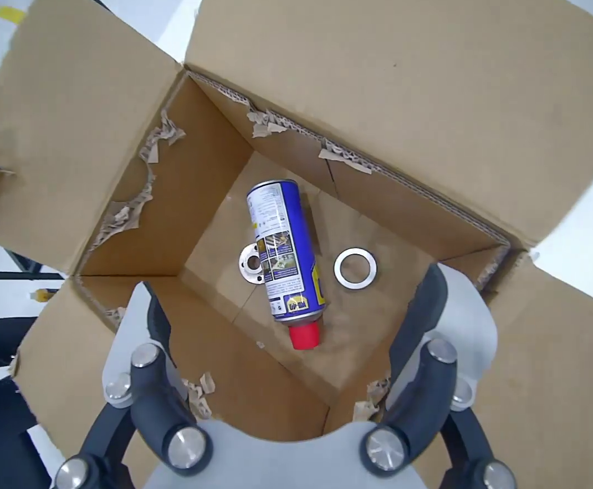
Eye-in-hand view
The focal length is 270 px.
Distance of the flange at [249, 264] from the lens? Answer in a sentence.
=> From the lens, the flange at [249, 264] is about 36.8 cm away.
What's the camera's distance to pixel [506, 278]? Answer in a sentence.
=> The camera sees pixel [506, 278] at a depth of 15.7 cm.
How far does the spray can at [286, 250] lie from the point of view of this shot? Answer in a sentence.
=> The spray can at [286, 250] has a depth from the camera of 29.1 cm.
